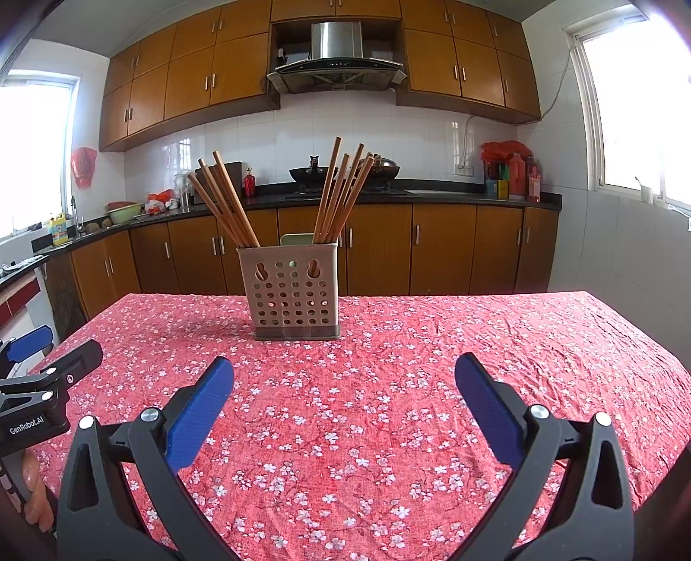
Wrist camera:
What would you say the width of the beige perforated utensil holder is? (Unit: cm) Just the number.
12.7
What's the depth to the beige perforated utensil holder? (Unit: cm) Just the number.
35.0
